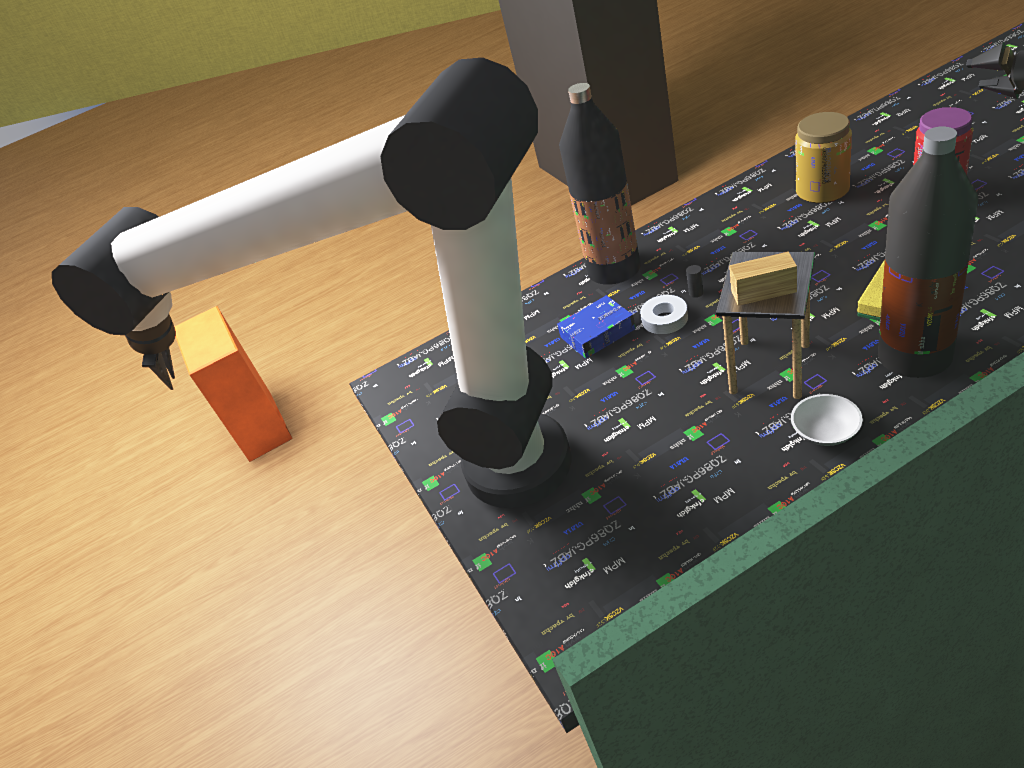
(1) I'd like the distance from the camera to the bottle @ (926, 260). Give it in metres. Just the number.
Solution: 0.92
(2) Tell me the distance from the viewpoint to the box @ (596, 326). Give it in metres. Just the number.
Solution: 1.21
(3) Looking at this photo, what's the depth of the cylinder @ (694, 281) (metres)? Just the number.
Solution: 1.23
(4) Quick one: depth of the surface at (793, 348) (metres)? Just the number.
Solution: 1.00
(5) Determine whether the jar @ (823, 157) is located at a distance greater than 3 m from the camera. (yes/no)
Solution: No
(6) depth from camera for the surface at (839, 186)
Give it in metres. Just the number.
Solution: 1.32
